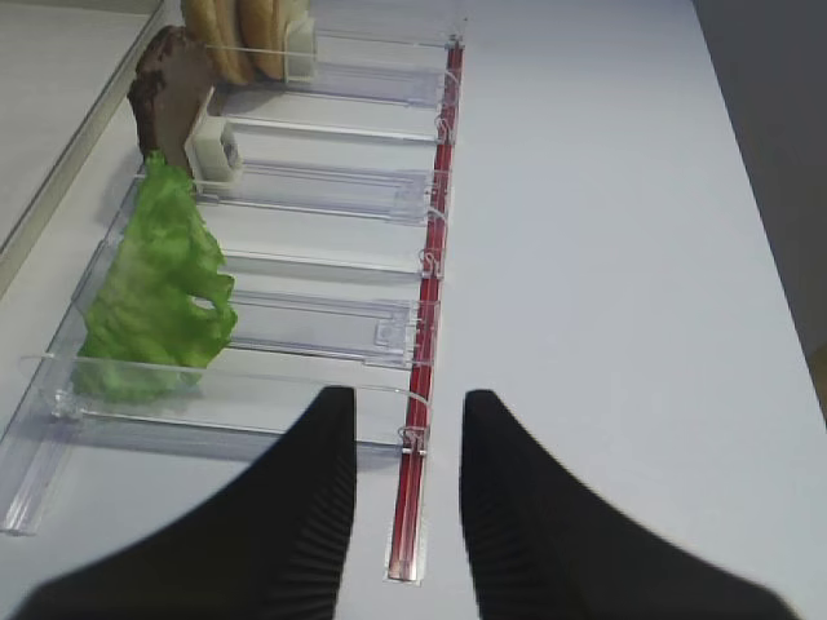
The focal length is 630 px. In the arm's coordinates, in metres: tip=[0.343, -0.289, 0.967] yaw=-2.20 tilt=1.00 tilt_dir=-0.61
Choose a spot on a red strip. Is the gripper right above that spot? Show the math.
Red strip: at (434, 311)
Spot straight below the gripper: (419, 593)
Gap right in the image ≈ 0.008 m
Gap up in the image ≈ 0.141 m
Image right, in the arm's axes = (cos(yaw), sin(yaw)) = (cos(-2.20), sin(-2.20)) = (-0.589, -0.808)
Image up, in the arm's axes = (-sin(yaw), cos(yaw)) = (0.808, -0.589)
Move = gap right · image right + gap up · image up = 0.008 · (-0.589, -0.808) + 0.141 · (0.808, -0.589) = (0.109, -0.090) m
New position = tip + move = (0.343, -0.289) + (0.109, -0.090) = (0.452, -0.379) m
Distance to move = √(0.109² + (-0.090)²) = 0.141 m
Lined up (within 0.02 m)? 0.141 ≥ 0.02, so no
